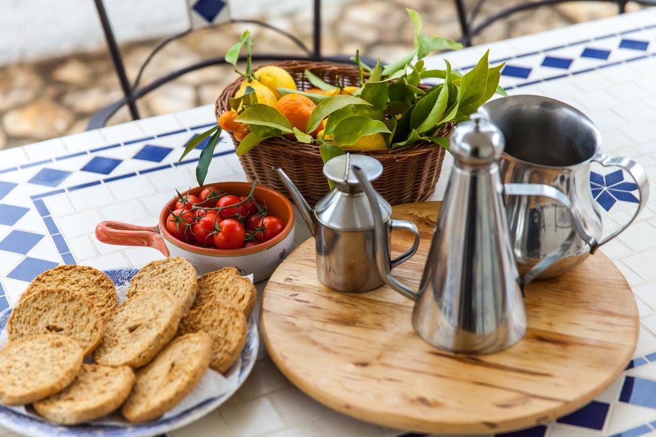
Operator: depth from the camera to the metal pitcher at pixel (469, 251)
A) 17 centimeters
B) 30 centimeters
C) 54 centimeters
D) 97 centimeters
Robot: D
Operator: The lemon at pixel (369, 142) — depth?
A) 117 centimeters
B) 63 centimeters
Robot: A
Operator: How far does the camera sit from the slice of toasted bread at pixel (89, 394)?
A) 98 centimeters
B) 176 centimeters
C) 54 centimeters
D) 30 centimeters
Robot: A
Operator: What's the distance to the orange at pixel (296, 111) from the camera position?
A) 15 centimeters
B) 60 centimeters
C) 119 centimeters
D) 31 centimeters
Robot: C
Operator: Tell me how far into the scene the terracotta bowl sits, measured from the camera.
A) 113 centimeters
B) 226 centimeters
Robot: A
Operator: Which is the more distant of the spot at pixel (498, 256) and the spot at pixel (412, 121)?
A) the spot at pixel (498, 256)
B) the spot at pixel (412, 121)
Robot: B
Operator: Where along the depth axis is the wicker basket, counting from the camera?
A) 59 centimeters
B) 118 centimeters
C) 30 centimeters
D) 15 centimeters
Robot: B
